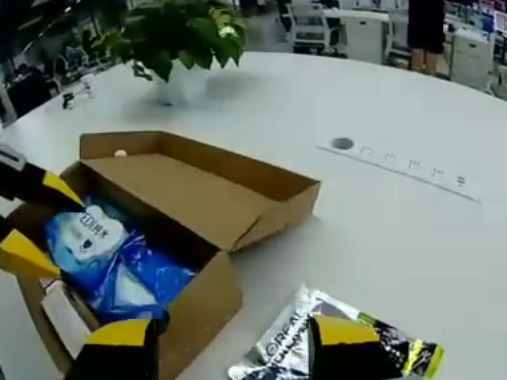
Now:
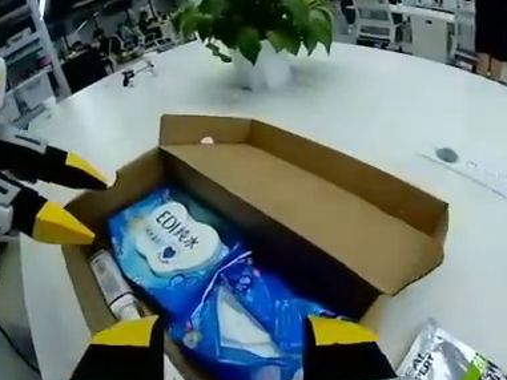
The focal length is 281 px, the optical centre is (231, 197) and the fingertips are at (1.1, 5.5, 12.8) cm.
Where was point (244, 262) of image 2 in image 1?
[139, 244]
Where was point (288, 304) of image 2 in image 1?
[165, 270]
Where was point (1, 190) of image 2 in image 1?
out of view
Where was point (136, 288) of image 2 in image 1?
[64, 275]
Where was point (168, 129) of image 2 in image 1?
[86, 146]
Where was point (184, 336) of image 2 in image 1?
[92, 302]
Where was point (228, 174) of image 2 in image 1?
[131, 179]
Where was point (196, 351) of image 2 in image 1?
[98, 308]
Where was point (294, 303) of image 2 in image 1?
[171, 269]
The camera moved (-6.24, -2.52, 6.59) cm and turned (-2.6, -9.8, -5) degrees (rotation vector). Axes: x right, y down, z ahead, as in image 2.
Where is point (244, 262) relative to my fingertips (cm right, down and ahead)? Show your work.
Match in image 1: (139, 244)
Lens distortion: too large to triangulate
Depth ≈ 23.1 cm
Right of the camera ≈ 1.1 cm
Down from the camera ≈ 5.5 cm
From the fingertips = (right, down, depth) - fingertips = (1.1, 5.5, 23.1) - (1.1, 5.5, 12.8) = (0.0, 0.0, 10.3) cm
Between the fingers? no
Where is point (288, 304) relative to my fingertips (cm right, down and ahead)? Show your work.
Match in image 1: (165, 270)
Lens distortion: too large to triangulate
Depth ≈ 19.0 cm
Right of the camera ≈ 4.1 cm
Down from the camera ≈ 7.8 cm
From the fingertips = (right, down, depth) - fingertips = (4.1, 7.8, 19.0) - (1.1, 5.5, 12.8) = (3.0, 2.3, 6.2) cm
Between the fingers? no
